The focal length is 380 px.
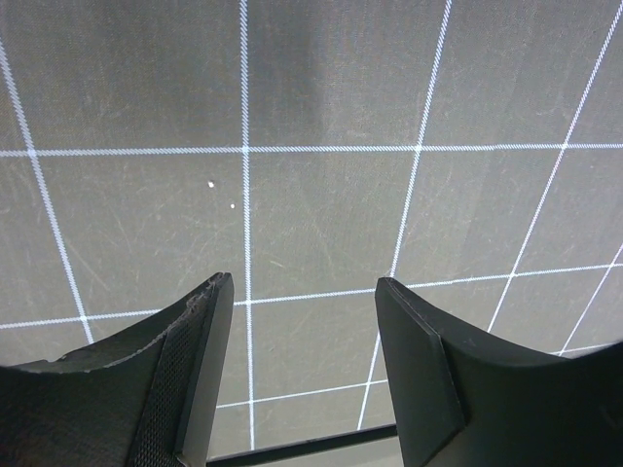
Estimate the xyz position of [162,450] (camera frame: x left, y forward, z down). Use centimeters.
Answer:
(3.2, 8.0, 4.5)

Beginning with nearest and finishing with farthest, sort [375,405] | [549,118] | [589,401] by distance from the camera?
[589,401]
[549,118]
[375,405]

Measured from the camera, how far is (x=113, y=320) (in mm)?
246

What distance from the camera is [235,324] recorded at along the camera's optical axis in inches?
10.67

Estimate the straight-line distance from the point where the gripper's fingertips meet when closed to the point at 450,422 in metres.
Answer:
0.083

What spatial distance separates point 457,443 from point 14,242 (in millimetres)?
235

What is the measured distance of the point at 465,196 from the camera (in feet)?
0.847

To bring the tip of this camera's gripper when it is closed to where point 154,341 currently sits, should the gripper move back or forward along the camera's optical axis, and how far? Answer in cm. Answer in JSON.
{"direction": "back", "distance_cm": 6.6}

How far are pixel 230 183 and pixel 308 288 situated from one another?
3.75 inches

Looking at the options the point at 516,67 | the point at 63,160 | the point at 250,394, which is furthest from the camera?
the point at 250,394

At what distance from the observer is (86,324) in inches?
9.58

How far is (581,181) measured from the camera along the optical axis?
275 millimetres

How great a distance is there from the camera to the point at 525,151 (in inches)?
9.86

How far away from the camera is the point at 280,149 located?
0.213 meters

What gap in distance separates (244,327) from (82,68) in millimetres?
184

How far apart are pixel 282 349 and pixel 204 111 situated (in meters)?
0.185

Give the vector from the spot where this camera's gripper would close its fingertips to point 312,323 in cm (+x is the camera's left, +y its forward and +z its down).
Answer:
(-0.4, 13.8, 4.8)

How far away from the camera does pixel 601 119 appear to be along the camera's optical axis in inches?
9.88

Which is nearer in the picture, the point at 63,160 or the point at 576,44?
the point at 63,160

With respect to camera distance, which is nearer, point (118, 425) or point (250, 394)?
point (118, 425)

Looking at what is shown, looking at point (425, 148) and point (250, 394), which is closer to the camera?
point (425, 148)

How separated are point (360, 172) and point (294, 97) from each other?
0.198ft

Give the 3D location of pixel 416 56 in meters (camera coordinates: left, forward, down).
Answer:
(-0.056, 0.204, -0.096)

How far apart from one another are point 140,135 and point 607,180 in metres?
0.319

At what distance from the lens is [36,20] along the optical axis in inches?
6.32

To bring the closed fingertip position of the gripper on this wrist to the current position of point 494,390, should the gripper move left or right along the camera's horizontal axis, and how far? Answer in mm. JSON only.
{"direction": "right", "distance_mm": 31}

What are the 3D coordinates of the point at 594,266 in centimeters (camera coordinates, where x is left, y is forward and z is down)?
(-24.5, 32.9, 2.7)
